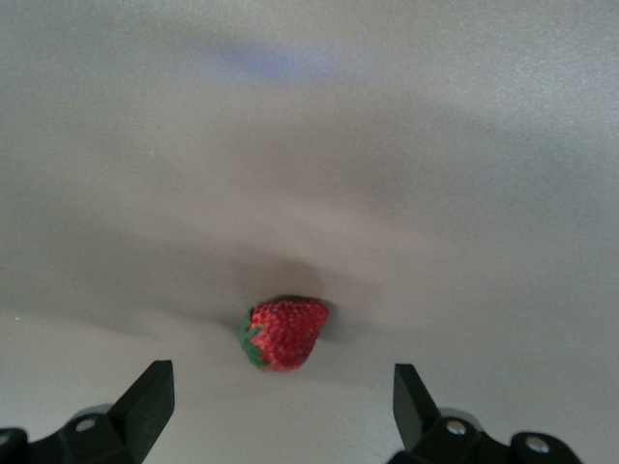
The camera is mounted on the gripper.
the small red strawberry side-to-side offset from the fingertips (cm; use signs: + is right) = -0.2
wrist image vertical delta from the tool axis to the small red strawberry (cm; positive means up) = +2.0
